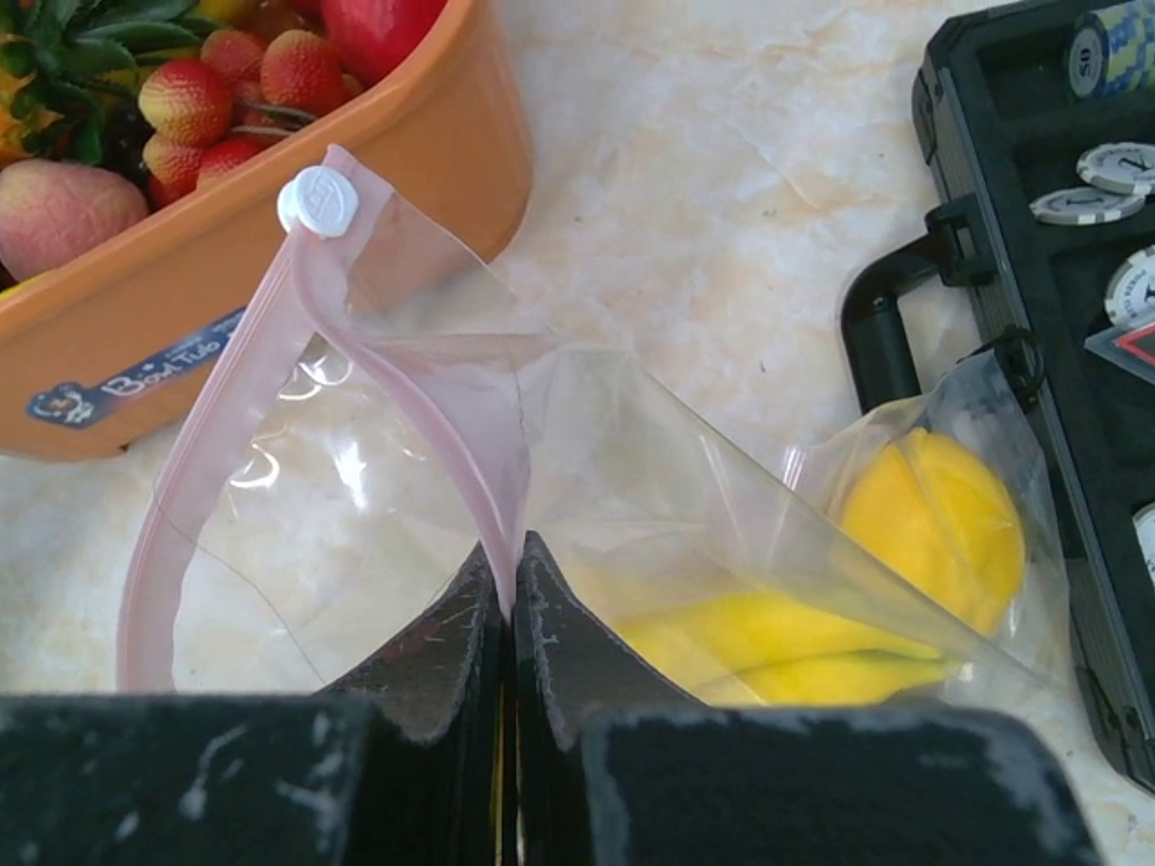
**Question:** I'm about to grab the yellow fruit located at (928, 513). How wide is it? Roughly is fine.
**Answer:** 3 inches, roughly.

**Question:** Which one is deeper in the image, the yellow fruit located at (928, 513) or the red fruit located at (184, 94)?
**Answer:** It's the red fruit.

